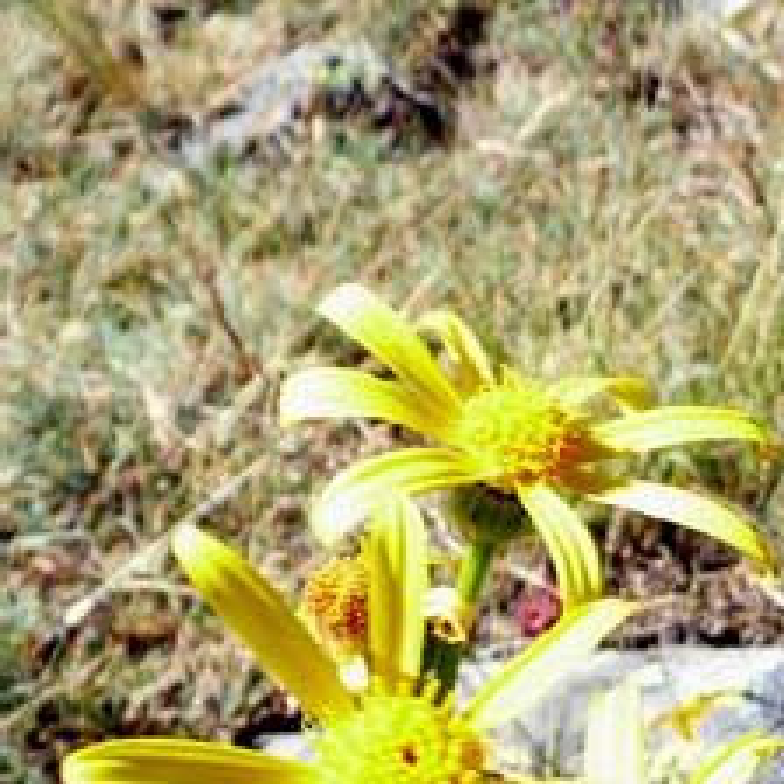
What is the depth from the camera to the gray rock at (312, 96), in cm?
105.2
